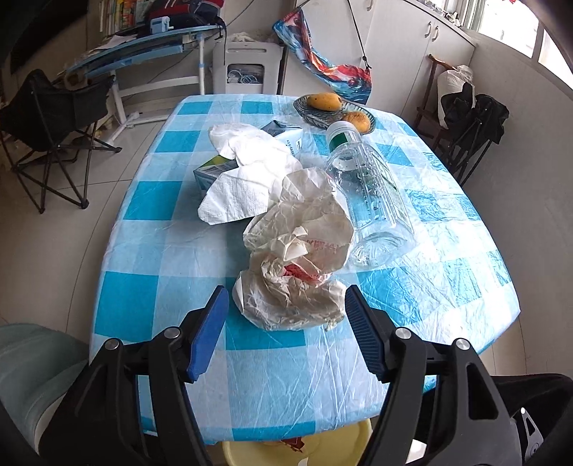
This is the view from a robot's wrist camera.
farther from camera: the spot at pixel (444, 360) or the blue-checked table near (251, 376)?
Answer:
The blue-checked table near (251, 376).
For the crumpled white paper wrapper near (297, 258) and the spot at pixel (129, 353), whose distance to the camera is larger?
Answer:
The crumpled white paper wrapper near (297, 258).
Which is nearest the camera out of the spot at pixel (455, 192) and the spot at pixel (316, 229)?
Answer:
The spot at pixel (316, 229).
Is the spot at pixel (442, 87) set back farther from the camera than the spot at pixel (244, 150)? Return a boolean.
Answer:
True
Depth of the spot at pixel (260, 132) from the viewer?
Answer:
About 175 mm.
